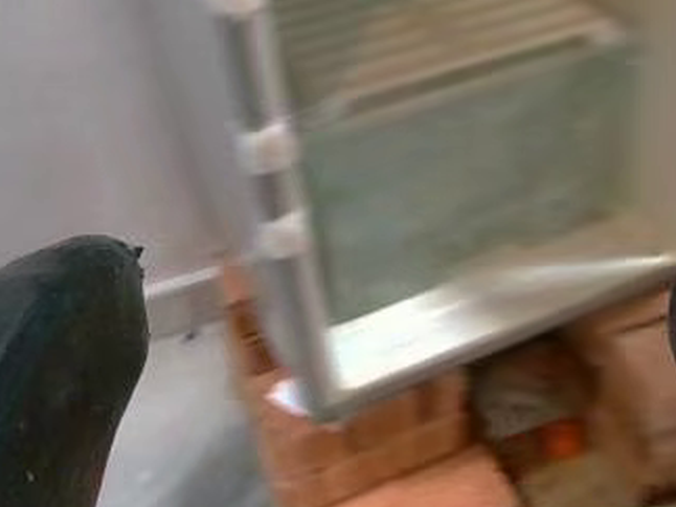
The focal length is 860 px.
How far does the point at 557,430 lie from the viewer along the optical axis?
99.2 centimetres

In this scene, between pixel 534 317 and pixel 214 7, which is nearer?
pixel 214 7

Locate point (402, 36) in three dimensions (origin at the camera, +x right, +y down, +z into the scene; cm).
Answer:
(6.3, -20.9, 81.8)

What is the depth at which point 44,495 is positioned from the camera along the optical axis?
7.6cm

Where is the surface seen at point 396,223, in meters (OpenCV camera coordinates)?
(0.057, -0.029, 0.826)

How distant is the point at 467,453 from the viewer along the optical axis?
3.041 ft

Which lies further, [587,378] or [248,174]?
[587,378]

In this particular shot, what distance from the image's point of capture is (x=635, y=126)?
85.9 centimetres

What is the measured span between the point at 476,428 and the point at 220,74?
23.23 inches

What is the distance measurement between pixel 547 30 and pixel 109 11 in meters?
0.486

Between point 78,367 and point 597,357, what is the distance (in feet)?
2.882

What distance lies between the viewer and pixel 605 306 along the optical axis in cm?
88.1

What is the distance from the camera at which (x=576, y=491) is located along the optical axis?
0.943 metres

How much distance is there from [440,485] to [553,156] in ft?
1.191

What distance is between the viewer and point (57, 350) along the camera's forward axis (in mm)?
75

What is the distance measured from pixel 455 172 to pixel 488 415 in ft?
1.143

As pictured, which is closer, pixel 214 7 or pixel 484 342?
pixel 214 7

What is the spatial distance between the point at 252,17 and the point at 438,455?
1.832 feet

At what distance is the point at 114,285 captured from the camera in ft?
0.302

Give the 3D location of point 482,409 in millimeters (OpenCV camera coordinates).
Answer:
(175, 189, 1032)

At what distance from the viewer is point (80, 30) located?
96.3cm
